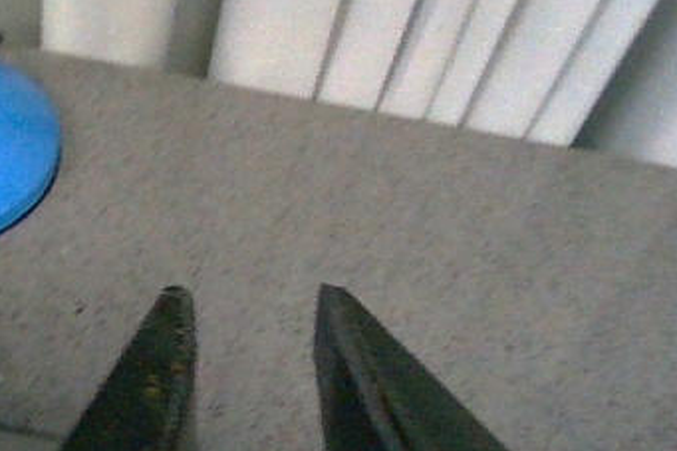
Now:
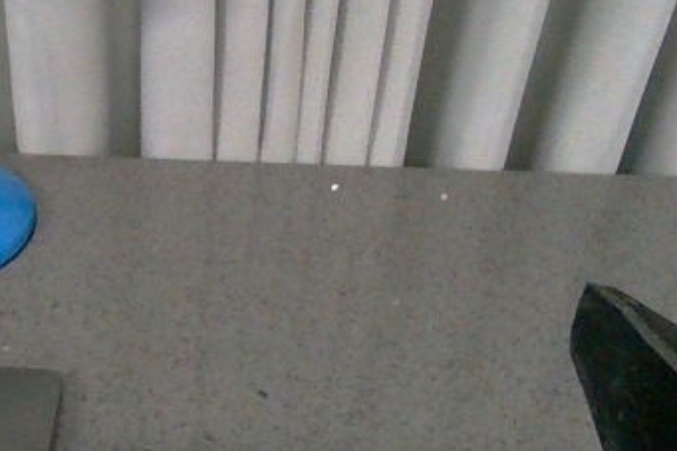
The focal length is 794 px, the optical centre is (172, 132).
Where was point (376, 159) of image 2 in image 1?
[539, 131]
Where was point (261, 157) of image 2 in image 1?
[380, 107]
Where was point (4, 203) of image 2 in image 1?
[16, 127]
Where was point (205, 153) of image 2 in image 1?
[303, 89]
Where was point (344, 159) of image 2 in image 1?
[495, 125]
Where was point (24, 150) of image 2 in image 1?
[51, 48]
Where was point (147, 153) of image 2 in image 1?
[223, 78]
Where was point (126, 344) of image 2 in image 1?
hidden
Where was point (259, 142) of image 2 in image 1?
[384, 85]
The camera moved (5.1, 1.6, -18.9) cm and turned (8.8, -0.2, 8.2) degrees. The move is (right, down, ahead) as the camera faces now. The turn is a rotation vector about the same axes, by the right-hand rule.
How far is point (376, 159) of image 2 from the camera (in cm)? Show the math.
Same point in image 1: (539, 131)
Lens distortion: small
Corrected for the turn = (539, 131) rotated by (-8.8, 0.2, -8.2) degrees = (550, 200)
Disparity in x = 550 − 376 = 174 px
Pixels from centre = 550 − 172 = 378 px
Depth = (focal length × move right − pixels from centre × move ahead) ÷ disparity = (794 × 5.1 − 378 × (-18.9)) ÷ 174 = (4049.4 − (-7144.2)) ÷ 174 = 11193.6 ÷ 174 = 64.3 cm
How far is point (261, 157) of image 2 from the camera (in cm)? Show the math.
Same point in image 1: (380, 107)
Lens distortion: small
Corrected for the turn = (380, 107) rotated by (-8.8, 0.2, -8.2) degrees = (387, 199)
Disparity in x = 387 − 261 = 126 px
Pixels from centre = 387 − 172 = 215 px
Depth = (focal length × move right − pixels from centre × move ahead) ÷ disparity = (794 × 5.1 − 215 × (-18.9)) ÷ 126 = (4049.4 − (-4063.5)) ÷ 126 = 8112.9 ÷ 126 = 64.4 cm
